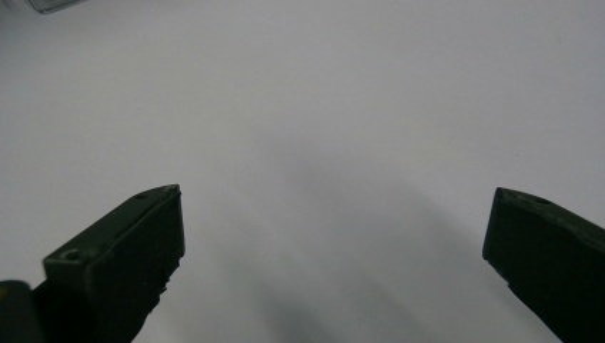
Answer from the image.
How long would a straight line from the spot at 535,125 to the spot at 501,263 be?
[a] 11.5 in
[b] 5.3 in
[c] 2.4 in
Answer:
b
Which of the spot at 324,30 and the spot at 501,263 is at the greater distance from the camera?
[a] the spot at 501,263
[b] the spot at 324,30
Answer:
b
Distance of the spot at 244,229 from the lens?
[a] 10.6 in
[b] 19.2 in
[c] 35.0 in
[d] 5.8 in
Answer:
d
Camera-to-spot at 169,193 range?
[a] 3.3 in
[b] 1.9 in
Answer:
a
